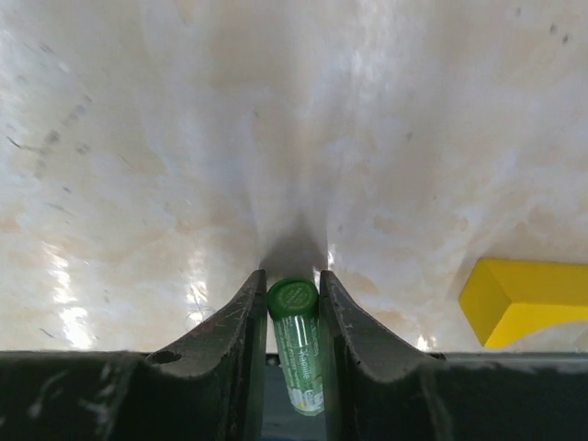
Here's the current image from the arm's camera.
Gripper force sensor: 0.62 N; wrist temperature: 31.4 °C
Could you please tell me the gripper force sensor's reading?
0.62 N
Which of these two is further from the camera: the point at column 227, row 252, the point at column 491, row 99?
The point at column 227, row 252 is farther.
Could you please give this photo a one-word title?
Grasp
Which is the more faraway one, the green tube seen at column 295, row 335 or the table seen at column 146, row 138?
The green tube, it's more distant.
How far away from the viewer does the point at column 499, row 300 sit (m)?
0.142 m, roughly.
Would you say the point at column 441, row 306 or the point at column 171, row 214 is farther from the camera?
Farther: the point at column 441, row 306
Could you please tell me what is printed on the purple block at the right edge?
The block at the right edge is yellow, not purple, and no print is visible on it.
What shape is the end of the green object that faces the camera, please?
Round
